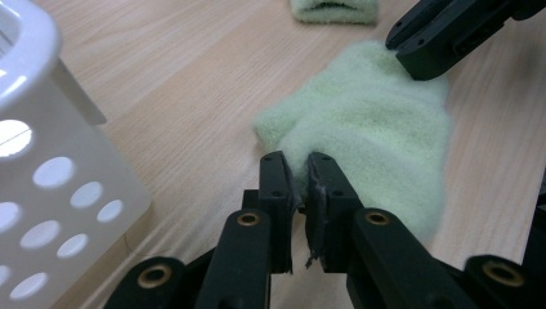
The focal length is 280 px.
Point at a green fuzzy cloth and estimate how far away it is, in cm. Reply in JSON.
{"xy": [365, 115], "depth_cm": 10.8}
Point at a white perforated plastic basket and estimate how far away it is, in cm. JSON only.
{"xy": [75, 196], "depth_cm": 8.2}
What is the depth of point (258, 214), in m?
0.069
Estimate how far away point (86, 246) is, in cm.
9.9
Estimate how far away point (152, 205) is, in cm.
12.4
